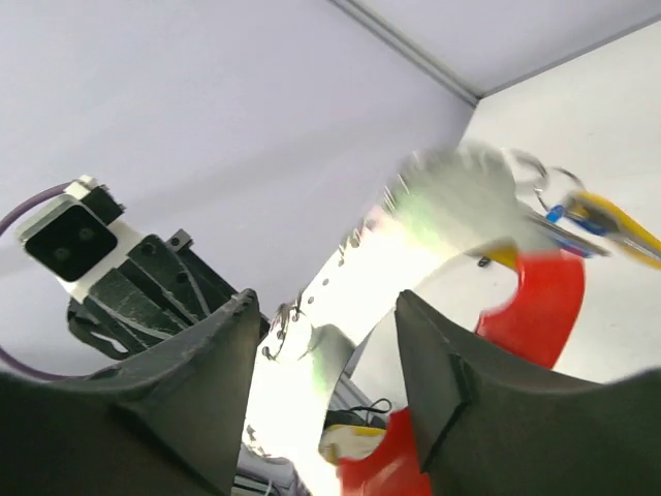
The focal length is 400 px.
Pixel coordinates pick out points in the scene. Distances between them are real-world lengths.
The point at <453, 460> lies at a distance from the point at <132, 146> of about 0.822 m.
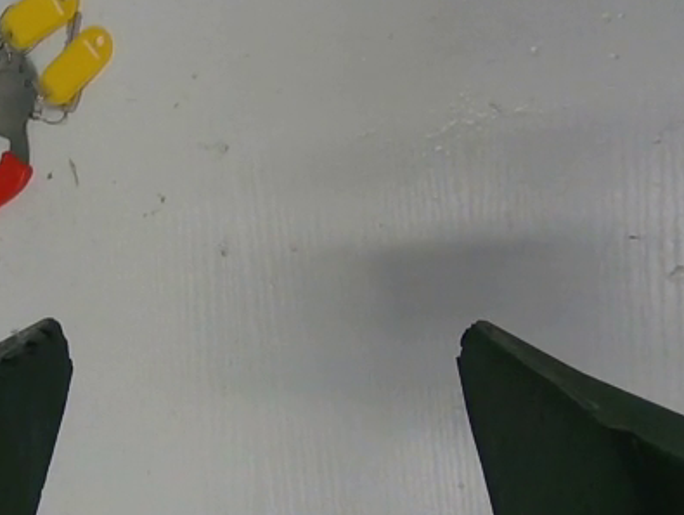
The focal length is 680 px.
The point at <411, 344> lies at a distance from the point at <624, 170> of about 0.111 m.
